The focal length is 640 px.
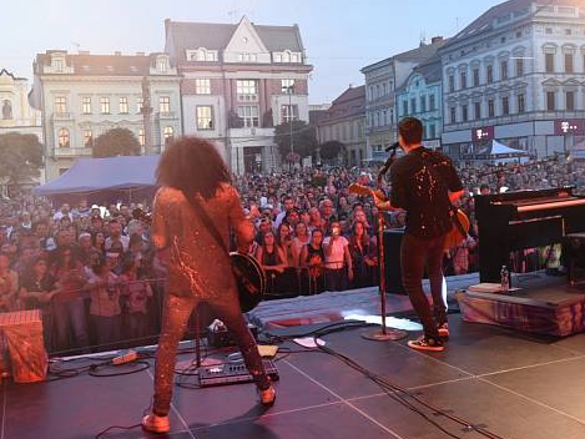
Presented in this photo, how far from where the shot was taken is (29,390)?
4133 millimetres

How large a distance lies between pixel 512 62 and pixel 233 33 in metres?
19.4

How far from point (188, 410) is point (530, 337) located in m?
2.79

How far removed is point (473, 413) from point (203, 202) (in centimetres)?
185

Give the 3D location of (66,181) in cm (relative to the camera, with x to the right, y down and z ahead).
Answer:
(-559, -94, 1549)

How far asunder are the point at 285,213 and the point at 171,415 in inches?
313

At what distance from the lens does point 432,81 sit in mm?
45575

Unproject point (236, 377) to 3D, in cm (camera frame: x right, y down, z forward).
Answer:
(-37, 103, 418)

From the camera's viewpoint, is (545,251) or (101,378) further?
(545,251)

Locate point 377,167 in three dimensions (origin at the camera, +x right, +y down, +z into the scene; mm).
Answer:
(3571, -2203, 26953)

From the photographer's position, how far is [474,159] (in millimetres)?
31726

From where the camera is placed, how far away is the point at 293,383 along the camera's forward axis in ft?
13.5

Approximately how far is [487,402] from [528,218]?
2.42m

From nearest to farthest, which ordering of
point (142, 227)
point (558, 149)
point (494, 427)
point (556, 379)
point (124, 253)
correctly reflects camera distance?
1. point (494, 427)
2. point (556, 379)
3. point (124, 253)
4. point (142, 227)
5. point (558, 149)

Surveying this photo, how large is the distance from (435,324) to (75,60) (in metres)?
42.1

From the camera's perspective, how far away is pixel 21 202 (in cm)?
2329

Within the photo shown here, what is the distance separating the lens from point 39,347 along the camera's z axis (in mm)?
4352

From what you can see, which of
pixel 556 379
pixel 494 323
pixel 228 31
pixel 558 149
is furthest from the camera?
pixel 228 31

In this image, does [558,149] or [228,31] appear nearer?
[558,149]

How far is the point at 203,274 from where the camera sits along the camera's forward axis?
3.39 meters

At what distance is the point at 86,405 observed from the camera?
383 cm

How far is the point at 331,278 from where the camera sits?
814 cm

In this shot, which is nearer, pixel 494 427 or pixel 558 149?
pixel 494 427
